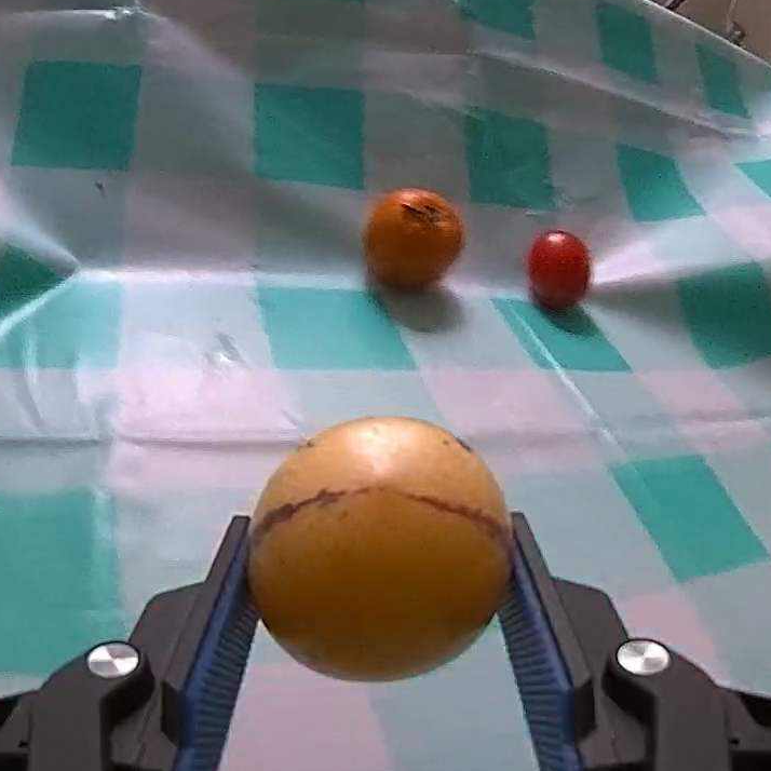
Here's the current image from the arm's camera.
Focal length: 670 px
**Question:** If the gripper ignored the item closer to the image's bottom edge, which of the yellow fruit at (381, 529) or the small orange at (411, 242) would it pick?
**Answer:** the small orange

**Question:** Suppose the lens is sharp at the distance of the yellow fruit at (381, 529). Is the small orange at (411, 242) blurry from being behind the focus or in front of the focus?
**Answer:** behind the focus

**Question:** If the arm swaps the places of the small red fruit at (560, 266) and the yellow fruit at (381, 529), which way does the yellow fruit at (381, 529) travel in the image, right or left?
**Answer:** right

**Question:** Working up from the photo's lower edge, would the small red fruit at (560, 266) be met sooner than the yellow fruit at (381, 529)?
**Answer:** no

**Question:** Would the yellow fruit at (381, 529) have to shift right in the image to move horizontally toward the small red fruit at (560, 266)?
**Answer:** yes

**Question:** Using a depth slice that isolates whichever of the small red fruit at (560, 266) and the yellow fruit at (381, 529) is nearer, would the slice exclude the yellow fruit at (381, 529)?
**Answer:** no

